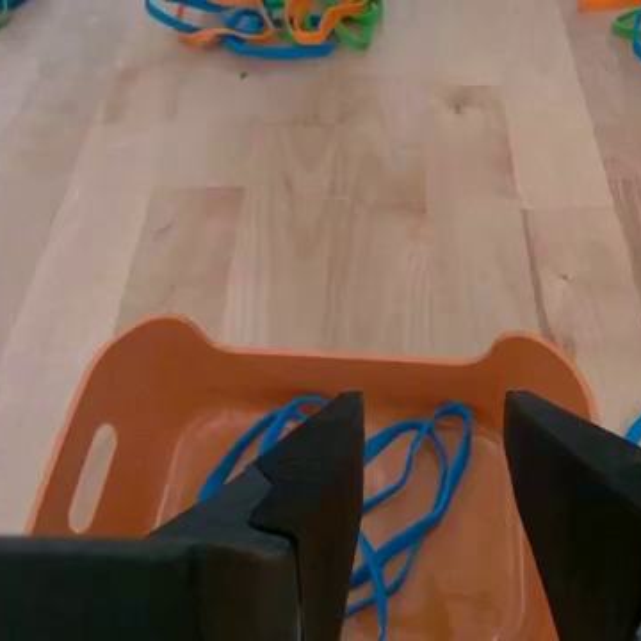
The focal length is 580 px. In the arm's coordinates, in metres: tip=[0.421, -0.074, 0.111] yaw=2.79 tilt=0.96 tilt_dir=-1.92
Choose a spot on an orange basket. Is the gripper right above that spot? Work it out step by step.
Orange basket: at (182, 390)
Where the gripper would land: (412, 561)
Offset right in the image ≈ -0.084 m
Offset up in the image ≈ 0.054 m
Image right, in the arm's axes = (cos(yaw), sin(yaw)) = (cos(2.79), sin(2.79)) = (-0.939, 0.344)
Image up, in the arm's axes = (-sin(yaw), cos(yaw)) = (-0.344, -0.939)
Move = offset right * image right + offset up * image up = -0.084 * (-0.939, 0.344) + 0.054 * (-0.344, -0.939) = (0.060, -0.080) m
New position = tip + move = (0.421, -0.074) + (0.060, -0.080) = (0.481, -0.154) m
Distance to move = sqrt(0.060^2 + (-0.080)^2) = 0.100 m
Lined up (within 0.02 m)? 0.100 >= 0.02, so no
